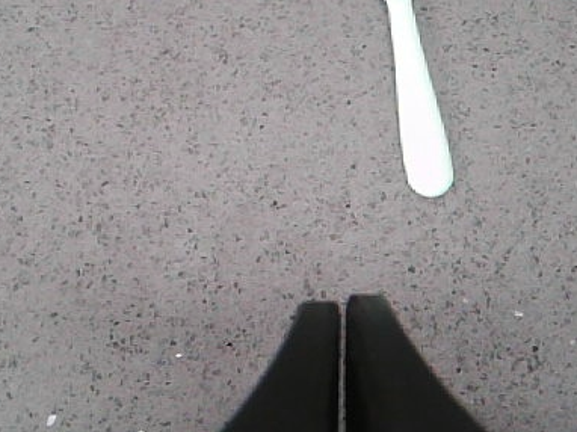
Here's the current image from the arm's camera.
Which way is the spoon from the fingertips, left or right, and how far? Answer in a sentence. To be in line with the spoon, the fingertips should slide 3.7 centimeters to the right.
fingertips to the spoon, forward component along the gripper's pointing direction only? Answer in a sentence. Along where the gripper points, the separation between its tips and the spoon is 25.3 centimeters.
